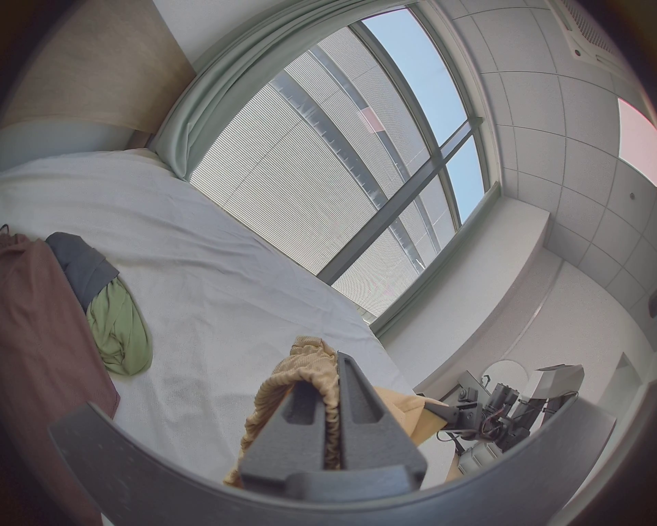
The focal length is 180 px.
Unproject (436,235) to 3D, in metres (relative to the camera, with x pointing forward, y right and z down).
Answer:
(1.881, 1.271, -0.324)

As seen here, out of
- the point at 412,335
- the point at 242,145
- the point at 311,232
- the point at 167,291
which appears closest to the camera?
the point at 167,291

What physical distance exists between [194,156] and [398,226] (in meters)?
1.640

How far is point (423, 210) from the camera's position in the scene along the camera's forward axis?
162.6 cm

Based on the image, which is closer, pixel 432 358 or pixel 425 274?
pixel 432 358

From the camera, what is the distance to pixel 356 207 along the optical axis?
4.719 ft

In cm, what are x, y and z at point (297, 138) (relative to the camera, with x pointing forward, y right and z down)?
(98.3, -19.5, -79.4)

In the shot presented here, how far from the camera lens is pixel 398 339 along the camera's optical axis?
1915 millimetres

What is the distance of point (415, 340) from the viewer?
1.798m

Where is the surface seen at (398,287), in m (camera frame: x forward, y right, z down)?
(2.002, 0.830, 0.288)

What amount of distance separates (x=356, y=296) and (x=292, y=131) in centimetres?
152.6

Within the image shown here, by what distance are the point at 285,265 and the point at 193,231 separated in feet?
1.954

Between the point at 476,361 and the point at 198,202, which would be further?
the point at 476,361

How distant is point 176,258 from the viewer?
378 mm

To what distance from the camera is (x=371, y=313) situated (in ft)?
6.683

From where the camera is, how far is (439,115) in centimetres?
125.3

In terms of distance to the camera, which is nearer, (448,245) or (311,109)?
(311,109)

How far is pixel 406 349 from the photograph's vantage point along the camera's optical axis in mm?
1807

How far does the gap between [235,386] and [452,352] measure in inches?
80.03

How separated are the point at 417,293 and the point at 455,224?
1.048 meters

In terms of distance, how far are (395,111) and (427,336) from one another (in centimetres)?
221.3

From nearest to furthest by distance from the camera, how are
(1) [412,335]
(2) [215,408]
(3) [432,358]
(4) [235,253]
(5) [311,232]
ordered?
(2) [215,408], (4) [235,253], (5) [311,232], (3) [432,358], (1) [412,335]

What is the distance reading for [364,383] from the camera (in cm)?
6.2
